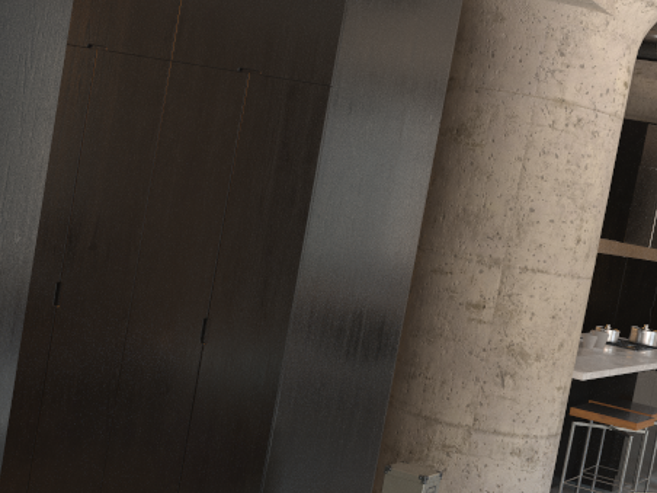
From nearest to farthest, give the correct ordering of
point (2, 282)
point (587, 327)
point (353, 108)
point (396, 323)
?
point (2, 282) → point (353, 108) → point (396, 323) → point (587, 327)

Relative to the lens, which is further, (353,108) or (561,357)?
(561,357)

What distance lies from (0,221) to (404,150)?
238cm

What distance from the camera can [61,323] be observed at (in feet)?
17.9

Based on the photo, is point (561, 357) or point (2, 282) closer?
point (2, 282)

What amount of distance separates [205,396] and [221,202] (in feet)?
2.48

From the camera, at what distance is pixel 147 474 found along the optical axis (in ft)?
17.1

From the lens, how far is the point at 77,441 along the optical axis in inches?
212

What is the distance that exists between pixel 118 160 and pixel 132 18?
57cm

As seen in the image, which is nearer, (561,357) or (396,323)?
(396,323)

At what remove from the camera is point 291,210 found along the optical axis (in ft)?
16.2

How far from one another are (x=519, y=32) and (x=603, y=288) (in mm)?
6252

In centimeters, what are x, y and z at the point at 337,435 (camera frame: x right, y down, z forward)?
(4, 80, 545)

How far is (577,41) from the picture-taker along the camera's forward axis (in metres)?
7.14

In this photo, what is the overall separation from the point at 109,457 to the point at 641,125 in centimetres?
881

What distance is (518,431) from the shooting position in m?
7.28

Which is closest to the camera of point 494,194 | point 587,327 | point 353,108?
point 353,108

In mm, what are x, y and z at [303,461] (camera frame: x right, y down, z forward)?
(-104, 872, 5220)

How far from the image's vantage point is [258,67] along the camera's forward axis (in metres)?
5.05

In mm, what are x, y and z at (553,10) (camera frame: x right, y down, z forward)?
(1236, -1295, 7114)

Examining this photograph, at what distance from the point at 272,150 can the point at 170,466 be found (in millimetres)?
1313

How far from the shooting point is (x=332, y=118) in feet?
16.2

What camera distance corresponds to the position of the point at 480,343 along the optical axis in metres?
7.23
